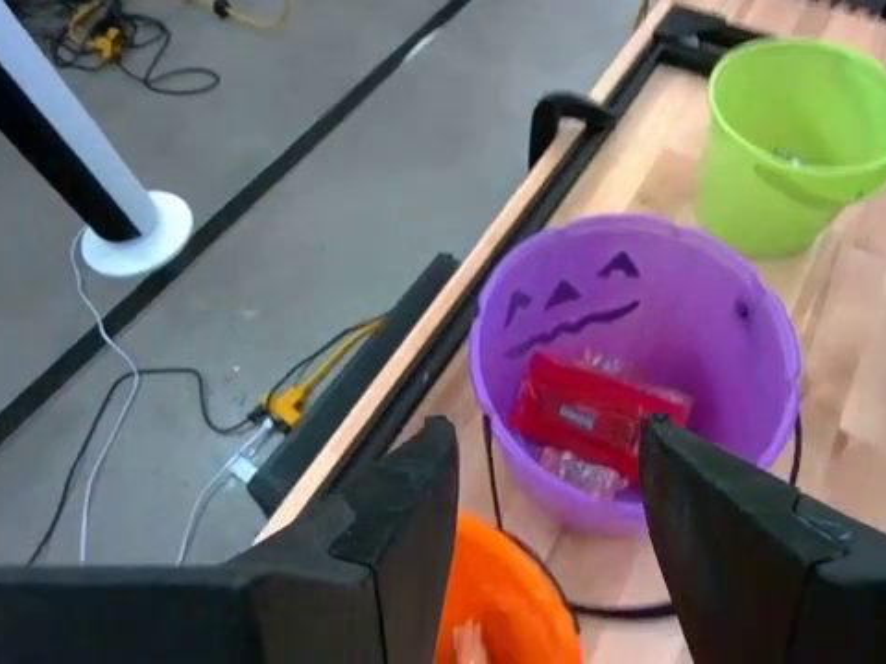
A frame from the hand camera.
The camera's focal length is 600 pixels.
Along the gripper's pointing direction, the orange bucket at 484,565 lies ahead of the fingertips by 134 millimetres.
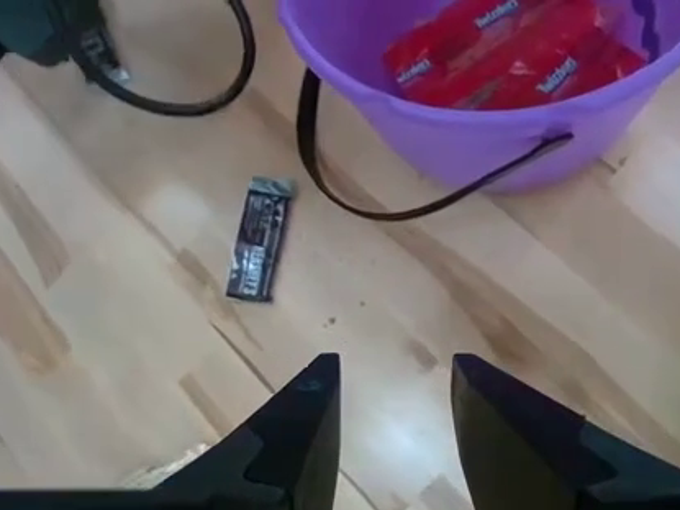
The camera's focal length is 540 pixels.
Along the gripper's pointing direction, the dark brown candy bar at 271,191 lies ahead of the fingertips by 246 millimetres.
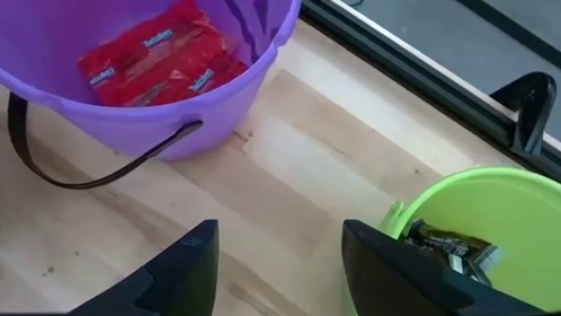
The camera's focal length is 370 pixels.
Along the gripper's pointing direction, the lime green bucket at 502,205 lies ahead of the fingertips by 114 millimetres.
